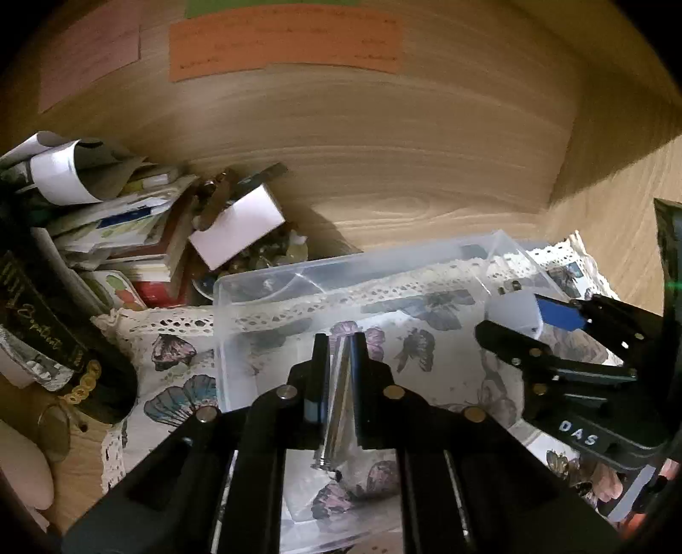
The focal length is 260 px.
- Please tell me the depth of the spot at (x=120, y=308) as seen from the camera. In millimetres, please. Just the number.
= 144
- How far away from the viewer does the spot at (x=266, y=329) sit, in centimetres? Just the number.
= 20.3
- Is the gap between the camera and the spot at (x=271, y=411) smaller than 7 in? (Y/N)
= Y
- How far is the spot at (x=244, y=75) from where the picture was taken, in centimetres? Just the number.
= 16.0
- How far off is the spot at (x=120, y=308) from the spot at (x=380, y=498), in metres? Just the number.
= 0.227
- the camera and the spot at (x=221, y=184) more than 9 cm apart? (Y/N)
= Y
